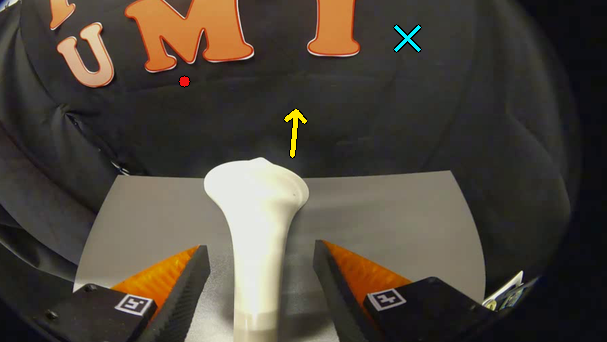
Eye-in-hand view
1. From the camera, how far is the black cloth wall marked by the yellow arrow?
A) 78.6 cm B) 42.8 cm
A
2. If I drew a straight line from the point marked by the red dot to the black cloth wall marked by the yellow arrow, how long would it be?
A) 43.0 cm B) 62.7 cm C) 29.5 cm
A
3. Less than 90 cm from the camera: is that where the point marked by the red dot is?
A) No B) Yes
B
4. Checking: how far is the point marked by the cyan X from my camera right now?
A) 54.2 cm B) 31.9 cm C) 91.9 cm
A
